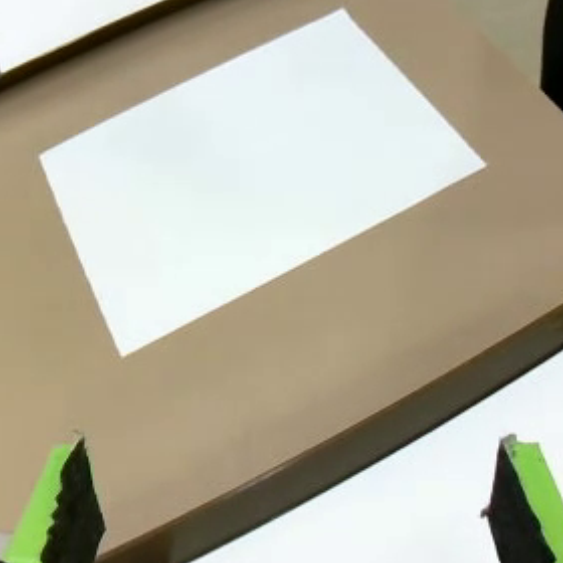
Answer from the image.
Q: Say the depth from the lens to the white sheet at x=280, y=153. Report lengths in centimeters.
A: 54.8
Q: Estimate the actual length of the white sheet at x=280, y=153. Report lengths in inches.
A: 11.6
